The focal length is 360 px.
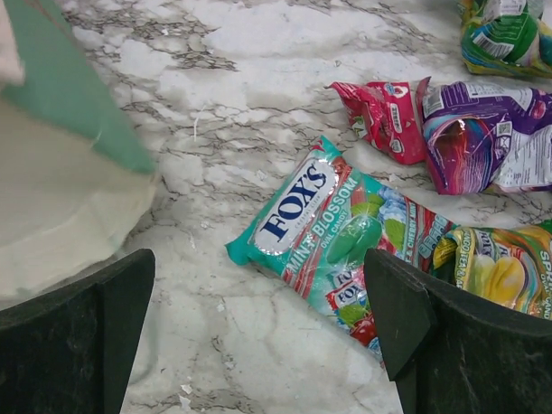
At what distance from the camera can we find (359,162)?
33.3 cm

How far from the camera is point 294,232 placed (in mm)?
278

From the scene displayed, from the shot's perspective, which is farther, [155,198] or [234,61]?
[234,61]

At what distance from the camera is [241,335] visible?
0.951ft

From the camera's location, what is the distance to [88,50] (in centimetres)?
36.8

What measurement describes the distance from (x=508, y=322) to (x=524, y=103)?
30.5 cm

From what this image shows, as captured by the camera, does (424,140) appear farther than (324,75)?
No

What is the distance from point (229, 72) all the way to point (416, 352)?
1.077 feet

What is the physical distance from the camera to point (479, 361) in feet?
0.223

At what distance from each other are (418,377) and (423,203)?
0.821 feet

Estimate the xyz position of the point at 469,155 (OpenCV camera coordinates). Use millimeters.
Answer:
(159, -43, 291)

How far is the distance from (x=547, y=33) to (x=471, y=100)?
110 mm

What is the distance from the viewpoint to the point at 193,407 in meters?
0.275

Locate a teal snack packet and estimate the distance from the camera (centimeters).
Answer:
(321, 221), 28.4 centimeters

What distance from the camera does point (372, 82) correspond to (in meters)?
0.345

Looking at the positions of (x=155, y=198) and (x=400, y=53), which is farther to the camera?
(x=400, y=53)

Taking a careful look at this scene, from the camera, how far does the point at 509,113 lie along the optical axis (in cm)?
29.4

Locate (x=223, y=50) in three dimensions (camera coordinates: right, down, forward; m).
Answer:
(-0.054, -0.162, 0.369)
